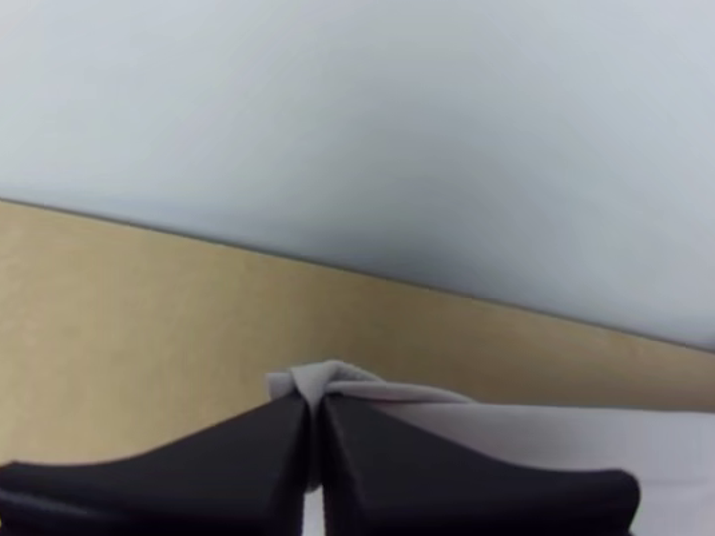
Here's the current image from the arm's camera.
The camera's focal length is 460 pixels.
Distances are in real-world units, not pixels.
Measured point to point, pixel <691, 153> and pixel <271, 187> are 30.1 centimetres apart.
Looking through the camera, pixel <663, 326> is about 46.7 centimetres away.
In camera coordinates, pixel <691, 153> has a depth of 26.9 centimetres.
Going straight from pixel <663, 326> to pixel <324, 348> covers 44.7 centimetres.
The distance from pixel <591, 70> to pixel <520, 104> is 4.9 centimetres.
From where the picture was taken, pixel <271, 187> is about 26.0 centimetres away.
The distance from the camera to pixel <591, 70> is 21.8 centimetres.
